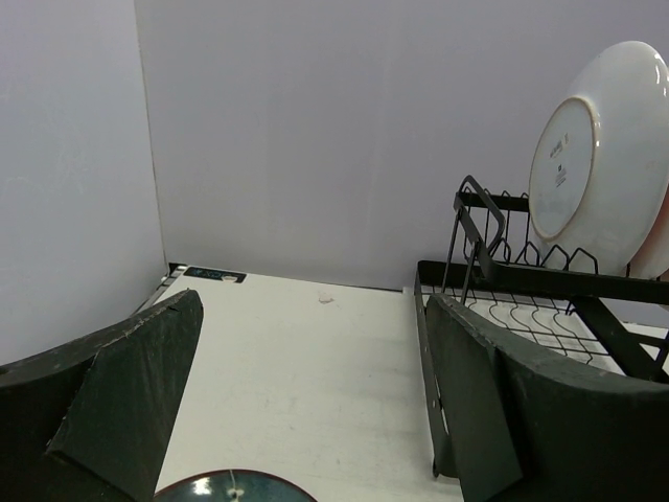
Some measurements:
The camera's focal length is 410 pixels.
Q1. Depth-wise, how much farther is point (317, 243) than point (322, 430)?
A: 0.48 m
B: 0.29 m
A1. B

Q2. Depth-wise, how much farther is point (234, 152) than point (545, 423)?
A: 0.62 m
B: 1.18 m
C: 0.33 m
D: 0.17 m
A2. A

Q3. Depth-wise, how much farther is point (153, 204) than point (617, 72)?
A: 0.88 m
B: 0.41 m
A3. B

